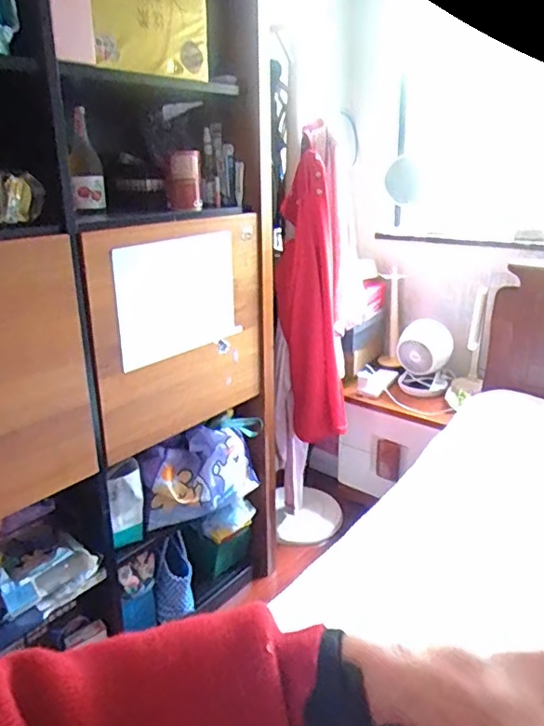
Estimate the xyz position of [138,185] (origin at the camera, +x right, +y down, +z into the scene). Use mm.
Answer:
(-378, -499, 1568)

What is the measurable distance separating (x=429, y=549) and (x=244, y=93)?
4.425 feet

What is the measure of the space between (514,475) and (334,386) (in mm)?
675

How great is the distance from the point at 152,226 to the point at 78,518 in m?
0.81

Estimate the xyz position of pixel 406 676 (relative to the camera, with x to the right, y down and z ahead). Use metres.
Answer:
(0.064, 0.148, 0.270)

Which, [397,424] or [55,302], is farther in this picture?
[397,424]

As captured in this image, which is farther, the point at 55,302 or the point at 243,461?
the point at 243,461

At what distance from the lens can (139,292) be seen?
1418 millimetres

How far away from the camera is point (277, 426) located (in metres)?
2.25

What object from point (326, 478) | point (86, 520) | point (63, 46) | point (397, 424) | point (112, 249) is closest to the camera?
point (63, 46)

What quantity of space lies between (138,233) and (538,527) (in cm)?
130.5

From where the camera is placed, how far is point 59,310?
4.101 feet

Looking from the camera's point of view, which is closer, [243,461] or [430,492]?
[430,492]

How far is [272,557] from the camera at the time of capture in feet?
7.54

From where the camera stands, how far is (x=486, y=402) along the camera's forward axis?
6.813 feet

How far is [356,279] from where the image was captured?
2250 mm

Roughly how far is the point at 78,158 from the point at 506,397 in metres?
1.62

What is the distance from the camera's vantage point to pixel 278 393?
85.80 inches

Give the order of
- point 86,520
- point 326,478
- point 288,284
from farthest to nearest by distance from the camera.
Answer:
point 326,478 > point 288,284 > point 86,520

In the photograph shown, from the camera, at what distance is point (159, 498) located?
172.0 cm

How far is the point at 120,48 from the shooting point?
1.27 meters

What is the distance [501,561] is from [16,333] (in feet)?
4.19

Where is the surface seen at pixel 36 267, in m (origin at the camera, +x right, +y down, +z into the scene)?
(-0.505, -0.205, 1.194)
